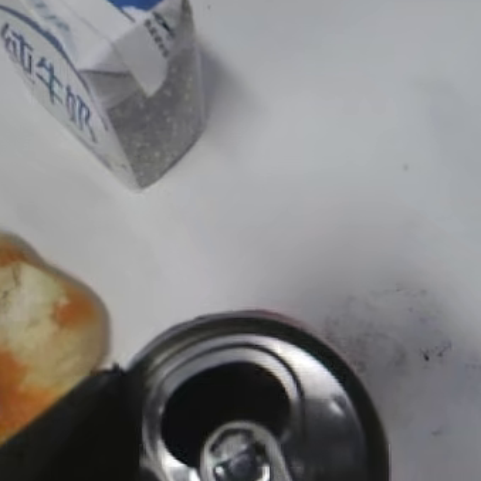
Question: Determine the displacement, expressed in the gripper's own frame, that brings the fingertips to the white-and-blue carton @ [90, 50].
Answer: 6.0 centimetres left; 5.5 centimetres up; 9.2 centimetres forward

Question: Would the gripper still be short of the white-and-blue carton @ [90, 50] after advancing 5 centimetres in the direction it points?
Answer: yes

